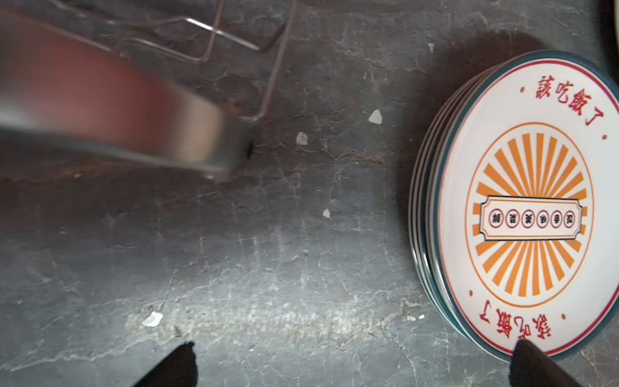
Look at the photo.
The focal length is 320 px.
Q: Is point (x=224, y=265) less than 3 inches out from the lens?
A: no
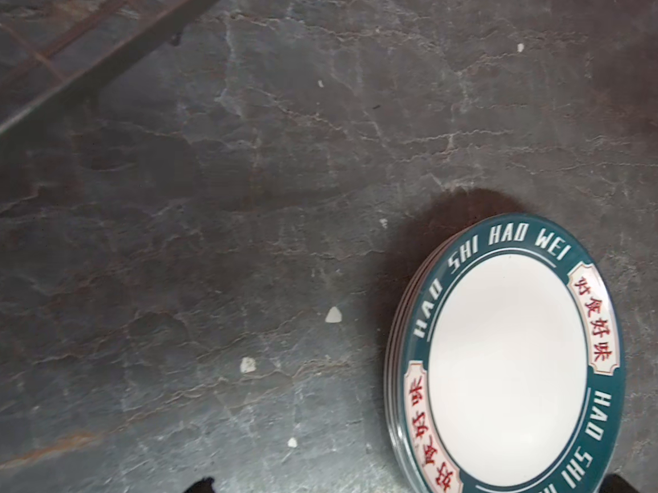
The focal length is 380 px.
Q: Is point (x=135, y=11) less than 5 inches out from the lens?
A: no
